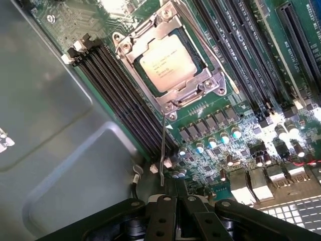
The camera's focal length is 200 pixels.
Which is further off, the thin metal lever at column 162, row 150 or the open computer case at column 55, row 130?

thin metal lever

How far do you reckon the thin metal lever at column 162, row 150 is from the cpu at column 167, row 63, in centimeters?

9.6

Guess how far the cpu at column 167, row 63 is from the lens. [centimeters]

17.7

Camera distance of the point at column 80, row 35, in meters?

0.193

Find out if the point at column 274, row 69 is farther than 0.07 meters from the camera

yes

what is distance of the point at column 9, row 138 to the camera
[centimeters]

13.5

